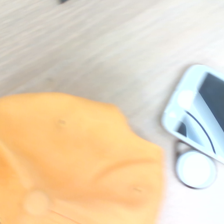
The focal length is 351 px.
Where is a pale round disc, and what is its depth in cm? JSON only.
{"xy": [196, 170], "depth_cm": 31.2}
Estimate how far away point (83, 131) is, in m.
0.269
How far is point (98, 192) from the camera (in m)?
0.254
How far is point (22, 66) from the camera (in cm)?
32.6
